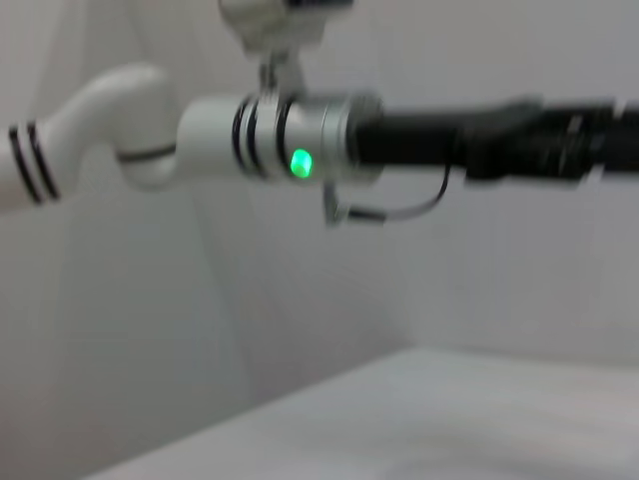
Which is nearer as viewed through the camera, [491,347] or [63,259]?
[491,347]

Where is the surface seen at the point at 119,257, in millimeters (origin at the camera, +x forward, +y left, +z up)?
(1265, 431, -33)

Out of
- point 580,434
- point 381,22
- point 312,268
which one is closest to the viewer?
point 580,434

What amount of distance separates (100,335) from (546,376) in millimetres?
924

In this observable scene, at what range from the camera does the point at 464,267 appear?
760 millimetres

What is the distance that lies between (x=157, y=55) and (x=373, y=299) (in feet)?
2.225

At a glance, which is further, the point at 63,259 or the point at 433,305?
the point at 63,259

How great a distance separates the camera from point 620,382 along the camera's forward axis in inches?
23.61

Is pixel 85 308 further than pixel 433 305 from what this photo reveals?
Yes

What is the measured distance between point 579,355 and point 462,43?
0.358 metres

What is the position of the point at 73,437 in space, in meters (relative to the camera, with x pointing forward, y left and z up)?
(1.262, 0.523, -0.405)

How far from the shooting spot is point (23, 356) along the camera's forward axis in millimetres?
1233

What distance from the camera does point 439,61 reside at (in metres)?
0.662

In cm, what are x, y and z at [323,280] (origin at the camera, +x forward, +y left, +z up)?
(100.4, 0.4, -6.5)

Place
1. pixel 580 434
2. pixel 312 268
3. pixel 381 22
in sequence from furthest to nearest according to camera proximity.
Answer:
pixel 312 268 > pixel 381 22 > pixel 580 434

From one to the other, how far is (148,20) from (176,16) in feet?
0.358

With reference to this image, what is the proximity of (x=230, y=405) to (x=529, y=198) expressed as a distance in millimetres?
896

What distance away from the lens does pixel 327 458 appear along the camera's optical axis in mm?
604

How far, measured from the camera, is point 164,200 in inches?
50.41

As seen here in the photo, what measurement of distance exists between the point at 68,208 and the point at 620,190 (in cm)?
103.4

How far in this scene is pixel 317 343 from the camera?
3.508 feet

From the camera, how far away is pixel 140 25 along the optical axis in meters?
1.232

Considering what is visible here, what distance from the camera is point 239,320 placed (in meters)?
1.284
